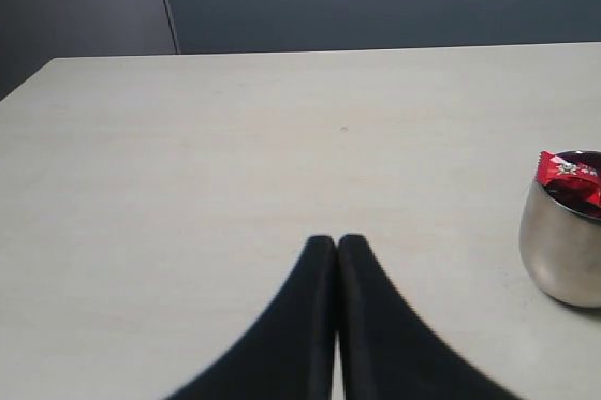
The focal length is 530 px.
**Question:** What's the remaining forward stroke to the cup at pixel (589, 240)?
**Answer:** Around 15.9 centimeters to go.

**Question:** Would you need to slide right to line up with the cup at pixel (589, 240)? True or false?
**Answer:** true

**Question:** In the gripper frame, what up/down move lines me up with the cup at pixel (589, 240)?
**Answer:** The gripper should go 8.9 centimeters down.

